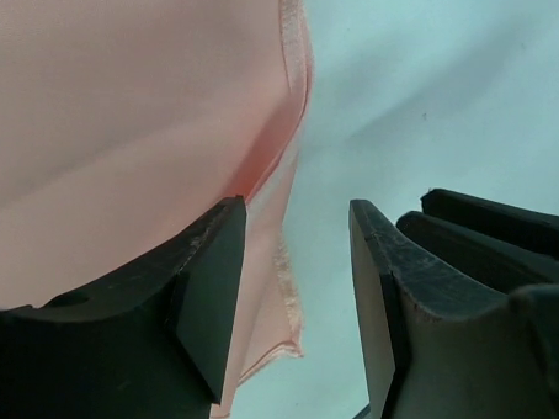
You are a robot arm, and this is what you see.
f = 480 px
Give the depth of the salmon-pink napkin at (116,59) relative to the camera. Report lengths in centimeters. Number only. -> 15.3
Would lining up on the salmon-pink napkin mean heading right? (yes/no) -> no
